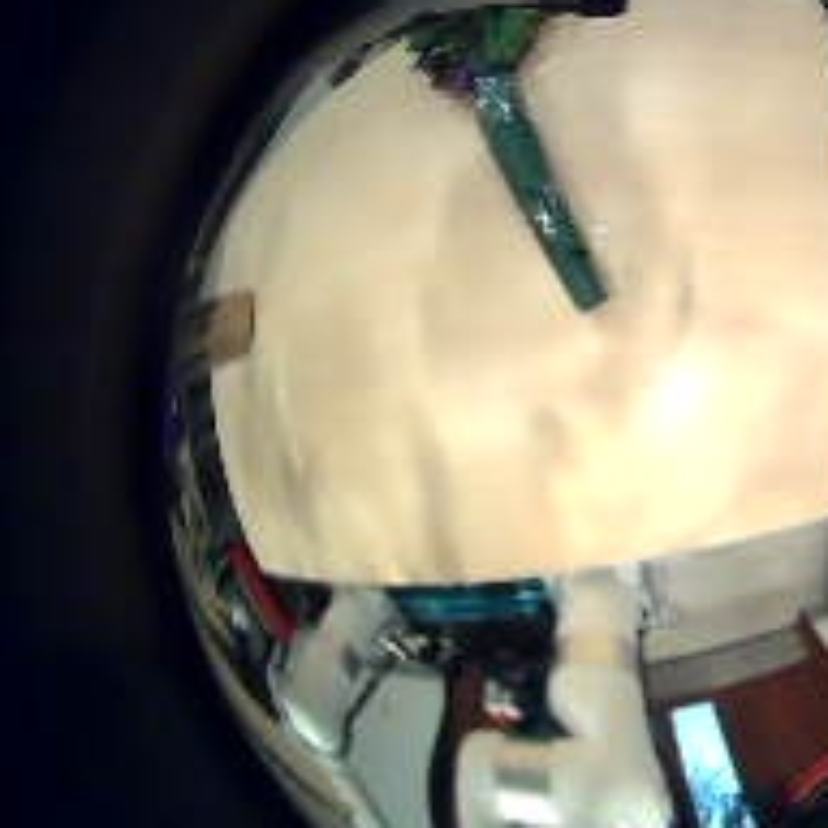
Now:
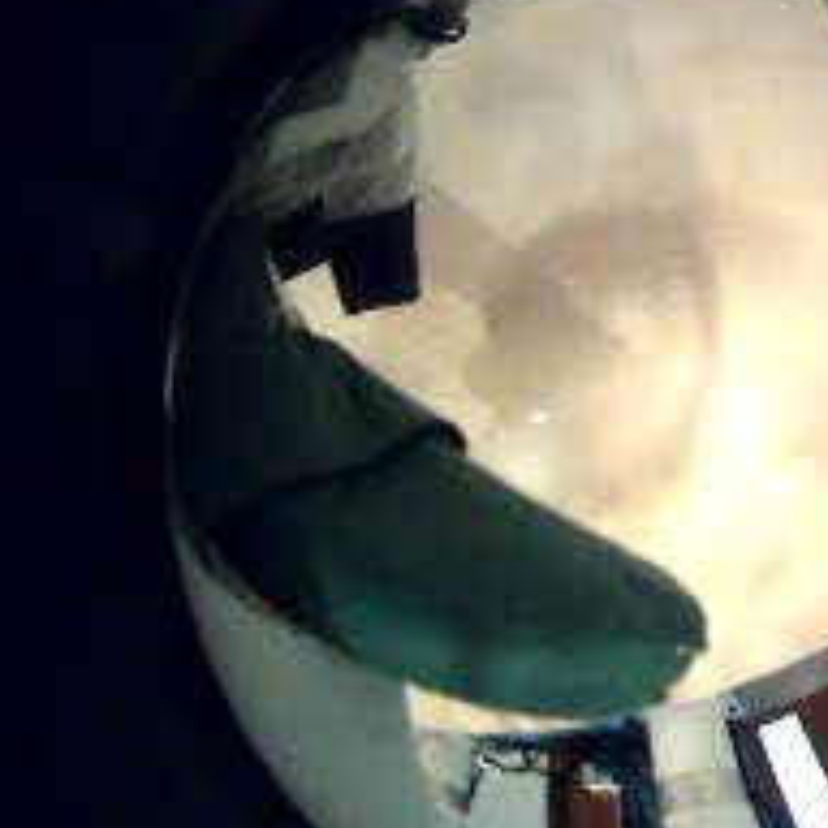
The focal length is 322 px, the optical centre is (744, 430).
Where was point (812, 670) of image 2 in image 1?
[731, 660]
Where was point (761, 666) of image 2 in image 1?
[677, 548]
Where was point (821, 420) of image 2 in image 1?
[759, 316]
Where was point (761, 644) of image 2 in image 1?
[681, 518]
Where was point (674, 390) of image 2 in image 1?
[661, 264]
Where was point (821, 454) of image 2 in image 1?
[756, 343]
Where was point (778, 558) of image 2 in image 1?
[709, 424]
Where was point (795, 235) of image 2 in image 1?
[764, 190]
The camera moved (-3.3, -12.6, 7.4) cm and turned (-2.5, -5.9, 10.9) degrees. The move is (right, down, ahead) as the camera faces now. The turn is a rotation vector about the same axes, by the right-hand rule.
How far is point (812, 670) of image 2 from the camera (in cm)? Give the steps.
Match in image 1: (731, 660)
Lens distortion: too large to triangulate
Estimated depth: about 141.6 cm
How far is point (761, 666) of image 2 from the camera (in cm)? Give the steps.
Match in image 1: (677, 548)
Lens distortion: too large to triangulate
Estimated depth: about 30.6 cm
